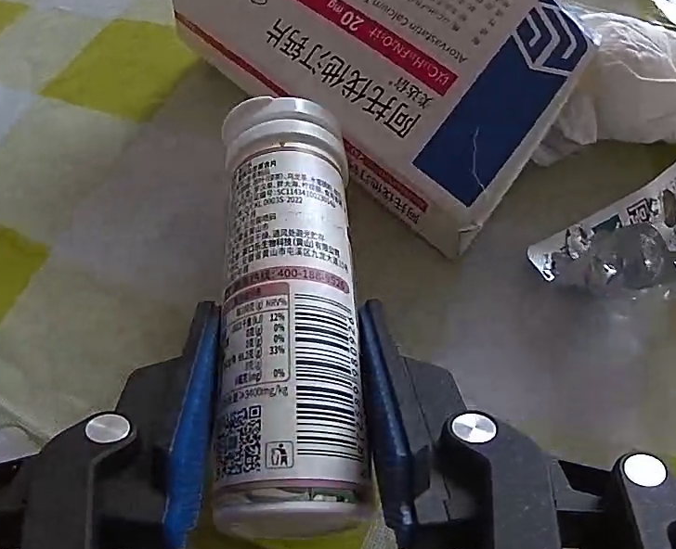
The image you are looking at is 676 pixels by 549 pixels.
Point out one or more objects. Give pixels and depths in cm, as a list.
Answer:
- white tablet tube [287,290]: 10.5 cm
- foil blister pack [636,242]: 14.2 cm
- crumpled tissue [643,95]: 14.9 cm

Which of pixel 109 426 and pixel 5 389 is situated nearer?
pixel 109 426

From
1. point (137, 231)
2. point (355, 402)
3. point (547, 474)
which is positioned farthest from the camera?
point (137, 231)

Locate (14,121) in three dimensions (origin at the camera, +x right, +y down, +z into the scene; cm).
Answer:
(-12.2, -5.5, 18.6)

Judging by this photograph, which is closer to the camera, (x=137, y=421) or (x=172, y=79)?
(x=137, y=421)

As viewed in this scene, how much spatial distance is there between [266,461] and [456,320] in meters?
0.072

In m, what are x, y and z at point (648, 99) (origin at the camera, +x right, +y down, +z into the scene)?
(0.096, -0.049, 0.150)

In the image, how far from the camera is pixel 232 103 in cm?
18.7

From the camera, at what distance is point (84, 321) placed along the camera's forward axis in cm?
14.4

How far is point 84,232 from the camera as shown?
6.28 inches

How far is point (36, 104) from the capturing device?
0.190m

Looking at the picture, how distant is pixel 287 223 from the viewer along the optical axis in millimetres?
114

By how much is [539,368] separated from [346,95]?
88 mm

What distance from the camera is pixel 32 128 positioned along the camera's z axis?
0.601 feet

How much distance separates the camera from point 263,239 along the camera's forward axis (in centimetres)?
11.3

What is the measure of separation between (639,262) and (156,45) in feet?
0.621

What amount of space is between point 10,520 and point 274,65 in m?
0.137

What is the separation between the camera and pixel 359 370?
104mm
